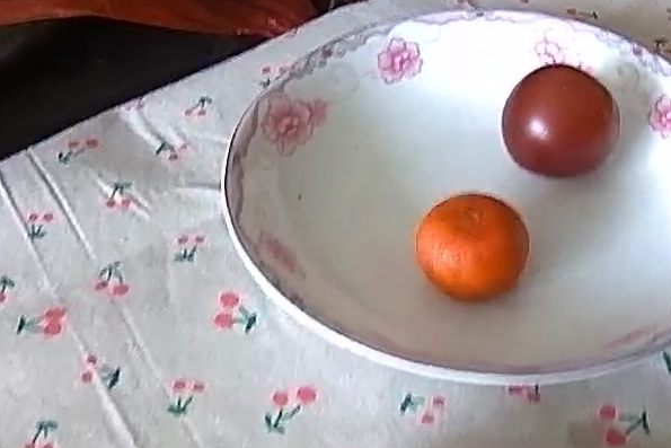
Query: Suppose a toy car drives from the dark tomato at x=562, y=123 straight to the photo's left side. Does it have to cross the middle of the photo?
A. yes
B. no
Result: A
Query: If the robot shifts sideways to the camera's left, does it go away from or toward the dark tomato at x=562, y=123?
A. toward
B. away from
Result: B
